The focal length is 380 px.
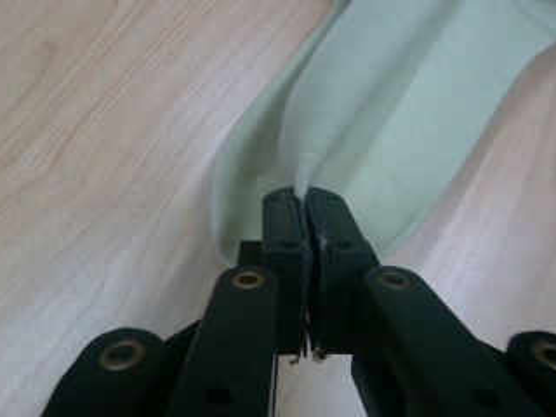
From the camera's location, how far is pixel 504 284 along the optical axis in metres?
0.147

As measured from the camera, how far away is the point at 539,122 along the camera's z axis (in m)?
0.172

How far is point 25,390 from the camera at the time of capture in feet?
0.412

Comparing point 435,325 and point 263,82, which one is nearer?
point 435,325

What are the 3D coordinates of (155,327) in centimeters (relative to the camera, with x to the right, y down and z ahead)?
(-4.4, 4.3, 13.5)

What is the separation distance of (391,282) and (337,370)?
2.90 inches

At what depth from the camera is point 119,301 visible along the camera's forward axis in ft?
0.448

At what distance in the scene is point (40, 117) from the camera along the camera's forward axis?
16.0 cm

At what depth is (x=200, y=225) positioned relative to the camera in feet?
0.483

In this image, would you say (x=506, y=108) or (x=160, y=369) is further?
(x=506, y=108)

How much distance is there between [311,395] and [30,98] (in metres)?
0.170

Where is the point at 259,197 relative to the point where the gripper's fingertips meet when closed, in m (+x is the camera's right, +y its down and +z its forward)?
(-0.013, -0.012, 0.035)

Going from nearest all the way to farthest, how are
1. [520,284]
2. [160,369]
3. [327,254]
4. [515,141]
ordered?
[160,369] → [327,254] → [520,284] → [515,141]

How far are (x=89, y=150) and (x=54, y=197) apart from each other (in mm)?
24

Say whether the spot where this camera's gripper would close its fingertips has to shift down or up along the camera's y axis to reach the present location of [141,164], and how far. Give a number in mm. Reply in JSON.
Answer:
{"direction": "up", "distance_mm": 26}

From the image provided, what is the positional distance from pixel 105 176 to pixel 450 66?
15.4 centimetres

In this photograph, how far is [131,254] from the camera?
0.467ft

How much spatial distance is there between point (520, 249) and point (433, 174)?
4.5cm

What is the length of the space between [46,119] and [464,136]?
0.180 metres

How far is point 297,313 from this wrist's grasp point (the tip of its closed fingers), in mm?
39

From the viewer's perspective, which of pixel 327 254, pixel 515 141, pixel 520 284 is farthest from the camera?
pixel 515 141

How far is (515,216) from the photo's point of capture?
0.512 ft

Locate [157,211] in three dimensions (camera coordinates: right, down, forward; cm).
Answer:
(-4.8, 0.1, 14.9)

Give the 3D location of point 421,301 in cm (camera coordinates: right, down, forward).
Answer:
(2.5, 1.6, 6.7)

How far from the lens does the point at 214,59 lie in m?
0.174

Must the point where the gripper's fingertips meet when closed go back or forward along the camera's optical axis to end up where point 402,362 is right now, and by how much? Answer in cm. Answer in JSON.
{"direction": "back", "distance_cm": 5.6}

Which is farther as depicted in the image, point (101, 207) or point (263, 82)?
point (263, 82)
